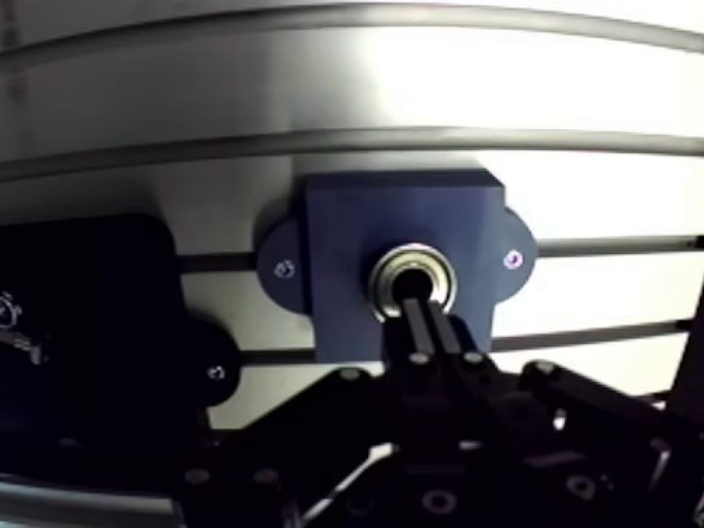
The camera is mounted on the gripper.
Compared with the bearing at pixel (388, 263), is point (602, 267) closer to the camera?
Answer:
No.
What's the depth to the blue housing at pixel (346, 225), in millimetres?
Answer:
In camera coordinates, the blue housing at pixel (346, 225) has a depth of 197 mm.
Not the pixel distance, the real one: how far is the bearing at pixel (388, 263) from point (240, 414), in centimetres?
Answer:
Point (240, 414) lies at a distance from the bearing at pixel (388, 263) of about 12.2 cm.
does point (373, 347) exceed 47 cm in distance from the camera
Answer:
No.
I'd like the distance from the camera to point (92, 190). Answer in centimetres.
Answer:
The z-distance from the camera to point (92, 190) is 21.0 cm.
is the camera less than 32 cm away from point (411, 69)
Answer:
Yes.
